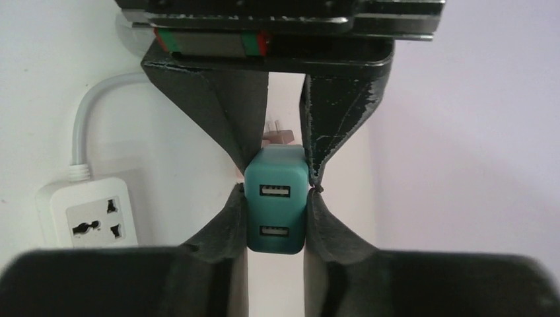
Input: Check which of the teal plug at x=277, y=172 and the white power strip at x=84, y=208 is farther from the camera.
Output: The white power strip.
